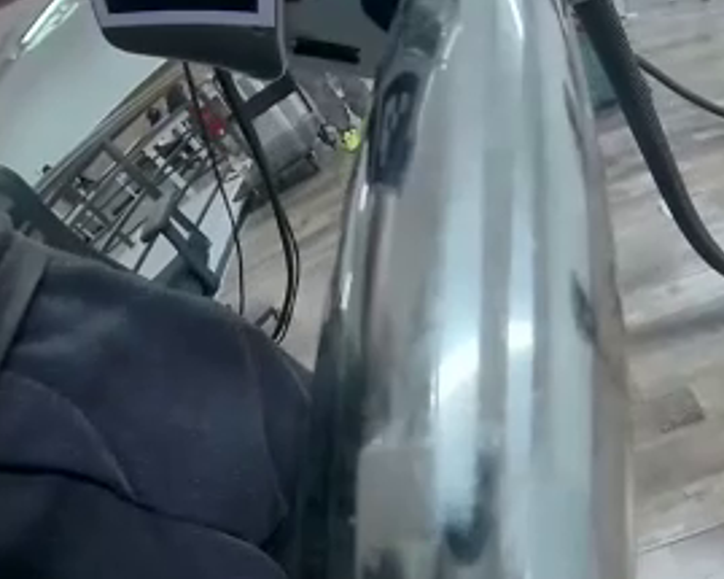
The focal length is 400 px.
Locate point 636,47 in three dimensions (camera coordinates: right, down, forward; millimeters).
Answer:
(1472, -1524, 1974)

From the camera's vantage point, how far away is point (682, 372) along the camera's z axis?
70.9 centimetres

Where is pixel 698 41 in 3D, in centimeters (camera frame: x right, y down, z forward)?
(174.8, -155.1, 174.4)

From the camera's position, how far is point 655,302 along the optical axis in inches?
34.04

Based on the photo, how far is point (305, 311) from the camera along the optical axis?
1.726 metres

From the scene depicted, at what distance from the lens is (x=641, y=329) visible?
838 millimetres

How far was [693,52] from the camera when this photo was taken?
5.483 feet

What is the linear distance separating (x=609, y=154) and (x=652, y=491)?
125.5cm

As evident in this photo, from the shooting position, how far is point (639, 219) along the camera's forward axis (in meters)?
1.082

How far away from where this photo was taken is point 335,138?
2.896 metres

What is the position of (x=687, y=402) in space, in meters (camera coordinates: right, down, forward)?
(0.680, 0.213, 0.660)

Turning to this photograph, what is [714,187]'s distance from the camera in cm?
100.1

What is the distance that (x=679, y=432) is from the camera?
631mm
